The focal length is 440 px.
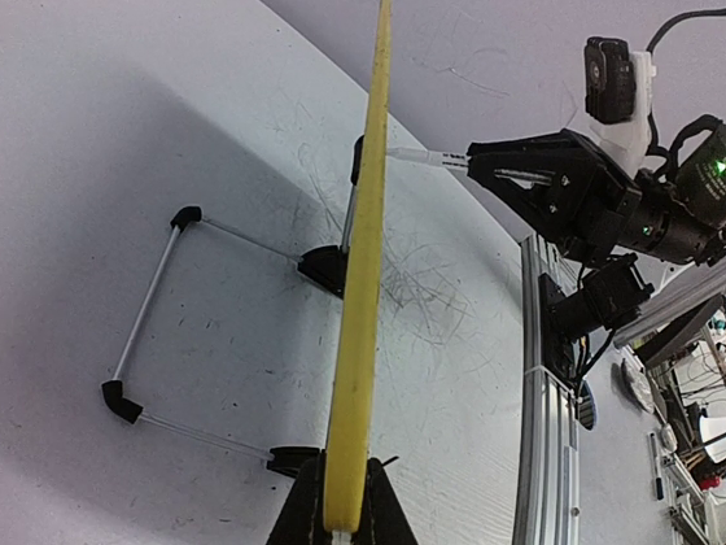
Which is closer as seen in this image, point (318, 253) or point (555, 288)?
point (318, 253)

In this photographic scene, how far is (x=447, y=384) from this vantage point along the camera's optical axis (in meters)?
0.40

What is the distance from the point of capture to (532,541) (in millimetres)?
342

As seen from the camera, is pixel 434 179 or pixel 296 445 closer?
pixel 296 445

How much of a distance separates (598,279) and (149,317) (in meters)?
0.52

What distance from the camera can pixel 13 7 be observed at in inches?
10.21

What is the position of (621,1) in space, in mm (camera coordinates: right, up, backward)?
(369, 371, -465)

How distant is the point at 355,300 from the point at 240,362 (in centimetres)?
21.5

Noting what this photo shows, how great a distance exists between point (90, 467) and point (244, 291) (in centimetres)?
16.0

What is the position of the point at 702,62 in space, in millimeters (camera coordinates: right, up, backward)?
(509, 300, -470)

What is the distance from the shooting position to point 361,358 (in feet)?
0.23

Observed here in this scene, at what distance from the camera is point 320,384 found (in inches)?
11.92

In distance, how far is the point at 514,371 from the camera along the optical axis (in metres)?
0.49

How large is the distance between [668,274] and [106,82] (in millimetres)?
648

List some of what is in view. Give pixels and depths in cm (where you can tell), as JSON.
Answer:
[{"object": "whiteboard", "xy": [441, 277], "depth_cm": 48.5}, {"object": "wire stand", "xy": [140, 321]}]

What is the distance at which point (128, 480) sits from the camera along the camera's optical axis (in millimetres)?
186

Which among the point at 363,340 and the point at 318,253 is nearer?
the point at 363,340

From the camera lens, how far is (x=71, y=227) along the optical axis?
0.23 meters
